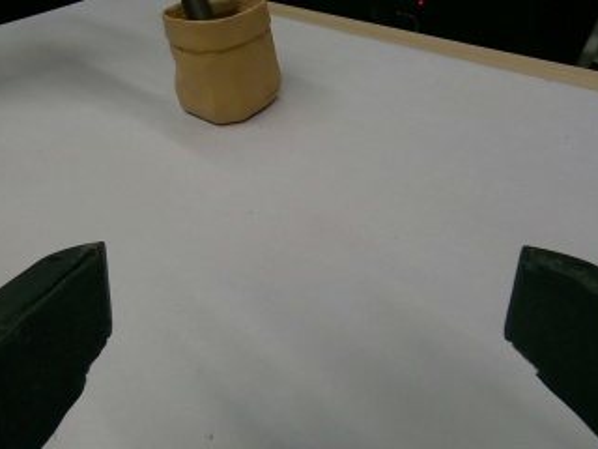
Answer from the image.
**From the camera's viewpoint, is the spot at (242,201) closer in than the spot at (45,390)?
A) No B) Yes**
A

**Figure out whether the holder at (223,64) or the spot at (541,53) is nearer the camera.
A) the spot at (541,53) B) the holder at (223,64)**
B

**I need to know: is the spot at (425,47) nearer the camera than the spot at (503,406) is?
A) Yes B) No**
B

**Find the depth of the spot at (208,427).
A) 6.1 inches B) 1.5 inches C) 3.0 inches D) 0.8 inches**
A

